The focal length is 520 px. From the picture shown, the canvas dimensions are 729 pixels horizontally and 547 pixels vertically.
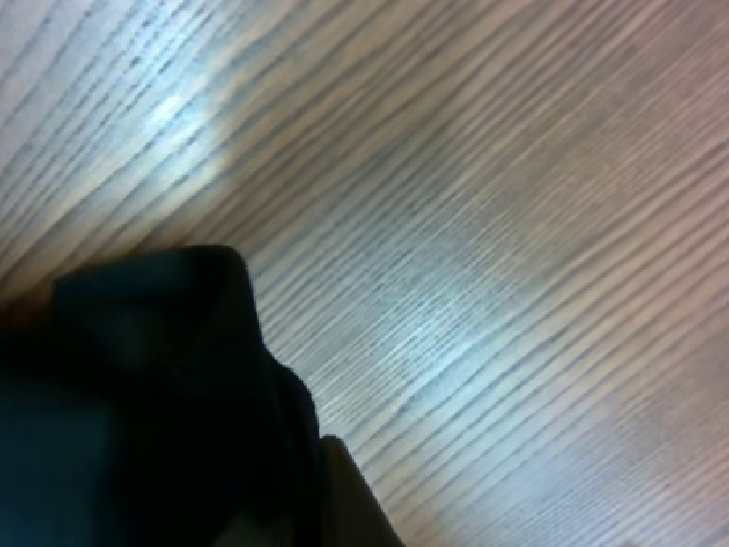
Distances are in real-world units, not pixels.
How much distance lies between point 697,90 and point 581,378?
0.439 ft

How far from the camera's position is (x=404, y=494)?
10.76 inches

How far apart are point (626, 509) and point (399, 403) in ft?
0.506

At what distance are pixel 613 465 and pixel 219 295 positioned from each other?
228 mm

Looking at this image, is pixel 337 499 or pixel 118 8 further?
pixel 118 8

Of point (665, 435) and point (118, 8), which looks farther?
point (665, 435)

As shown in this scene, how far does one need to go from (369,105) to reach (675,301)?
0.172 metres

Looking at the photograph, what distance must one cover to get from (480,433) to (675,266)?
0.118 metres

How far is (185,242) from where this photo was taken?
204mm

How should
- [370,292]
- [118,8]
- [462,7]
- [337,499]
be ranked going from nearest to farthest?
[337,499], [118,8], [462,7], [370,292]

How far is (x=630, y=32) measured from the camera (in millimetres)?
208

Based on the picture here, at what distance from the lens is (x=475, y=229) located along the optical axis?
8.88 inches

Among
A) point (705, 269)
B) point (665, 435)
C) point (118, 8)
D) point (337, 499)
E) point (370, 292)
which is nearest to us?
point (337, 499)

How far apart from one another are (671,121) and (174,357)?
222mm

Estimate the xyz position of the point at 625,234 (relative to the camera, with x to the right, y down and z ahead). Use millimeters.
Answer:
(112, -17, 240)

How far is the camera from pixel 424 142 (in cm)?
20.8

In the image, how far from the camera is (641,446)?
289 millimetres

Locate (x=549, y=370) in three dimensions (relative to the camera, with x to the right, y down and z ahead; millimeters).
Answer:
(87, 46, 260)

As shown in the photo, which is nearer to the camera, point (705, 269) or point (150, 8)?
point (150, 8)

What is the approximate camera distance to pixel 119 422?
0.678ft

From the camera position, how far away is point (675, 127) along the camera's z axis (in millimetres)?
226

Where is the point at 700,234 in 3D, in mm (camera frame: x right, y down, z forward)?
(147, -17, 247)

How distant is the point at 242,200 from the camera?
202 millimetres
